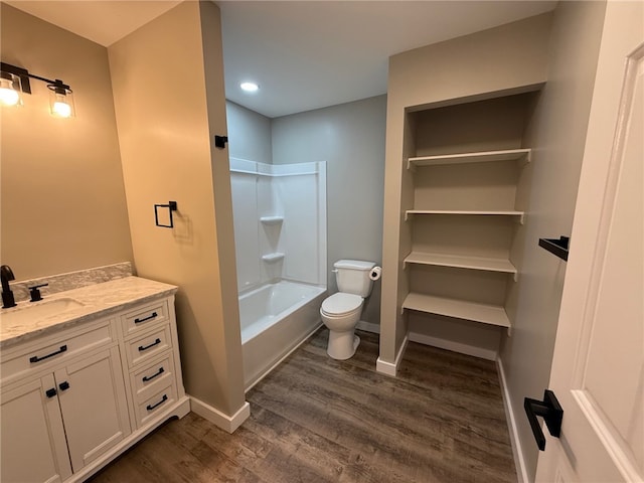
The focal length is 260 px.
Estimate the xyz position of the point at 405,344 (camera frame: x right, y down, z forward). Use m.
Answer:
(0.82, 1.02, 2.57)

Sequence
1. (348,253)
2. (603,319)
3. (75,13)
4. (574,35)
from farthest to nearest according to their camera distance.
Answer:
(348,253) > (75,13) > (574,35) > (603,319)

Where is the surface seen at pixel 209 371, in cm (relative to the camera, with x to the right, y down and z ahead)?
(-74, 86, 170)

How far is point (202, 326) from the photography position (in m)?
1.67

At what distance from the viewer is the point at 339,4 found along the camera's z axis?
1.39m

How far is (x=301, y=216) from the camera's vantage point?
3.18 m

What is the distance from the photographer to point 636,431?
0.37m

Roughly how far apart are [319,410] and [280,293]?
1599 millimetres

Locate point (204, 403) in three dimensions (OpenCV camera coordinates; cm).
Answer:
(-80, 111, 178)

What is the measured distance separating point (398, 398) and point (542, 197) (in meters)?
1.63

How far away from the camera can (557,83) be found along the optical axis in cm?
127

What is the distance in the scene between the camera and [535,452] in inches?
47.2

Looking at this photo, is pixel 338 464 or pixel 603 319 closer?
pixel 603 319

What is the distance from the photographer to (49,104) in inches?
60.2

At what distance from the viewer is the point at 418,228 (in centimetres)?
248

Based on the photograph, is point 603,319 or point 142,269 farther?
point 142,269

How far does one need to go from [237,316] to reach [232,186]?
1.50 meters

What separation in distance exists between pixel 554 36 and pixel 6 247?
125 inches

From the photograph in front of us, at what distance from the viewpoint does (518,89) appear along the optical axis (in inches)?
61.6

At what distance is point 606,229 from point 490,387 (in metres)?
2.11

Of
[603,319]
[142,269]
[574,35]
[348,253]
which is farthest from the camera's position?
[348,253]

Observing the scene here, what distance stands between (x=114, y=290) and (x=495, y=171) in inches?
115

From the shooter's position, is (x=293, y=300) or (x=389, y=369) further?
(x=293, y=300)
